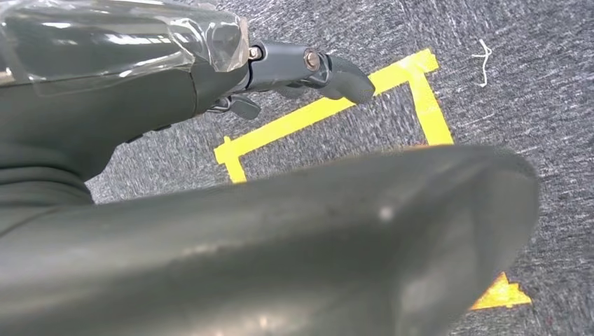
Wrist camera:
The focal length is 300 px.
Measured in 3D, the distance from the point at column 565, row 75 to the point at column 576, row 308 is 39.4cm.
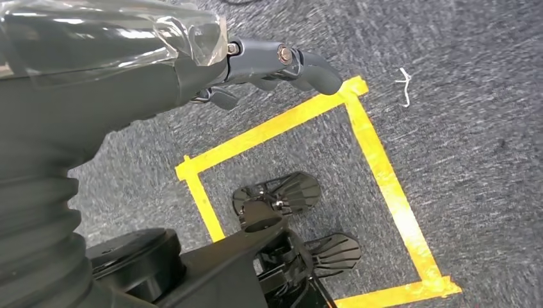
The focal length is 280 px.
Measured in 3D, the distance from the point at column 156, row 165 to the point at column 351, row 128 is 49.8cm.
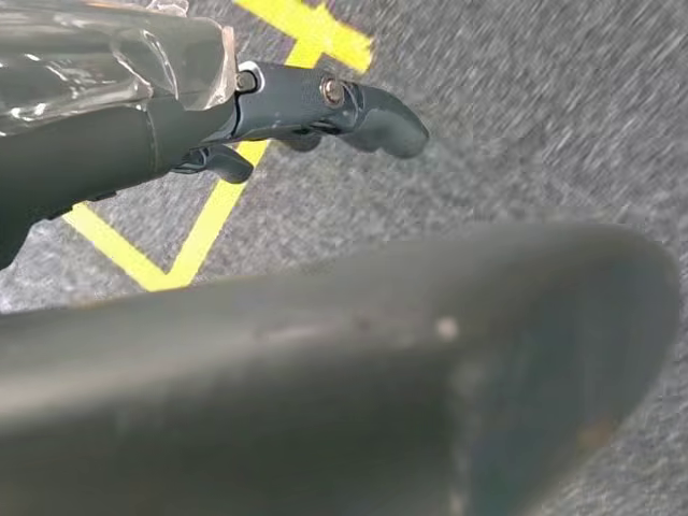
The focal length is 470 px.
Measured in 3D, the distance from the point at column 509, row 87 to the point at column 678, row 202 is 21.8cm.
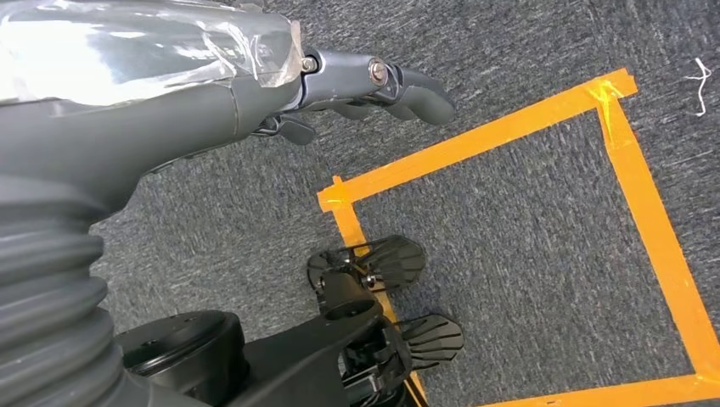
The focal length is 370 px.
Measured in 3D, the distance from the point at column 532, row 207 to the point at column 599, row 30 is 20.0cm.
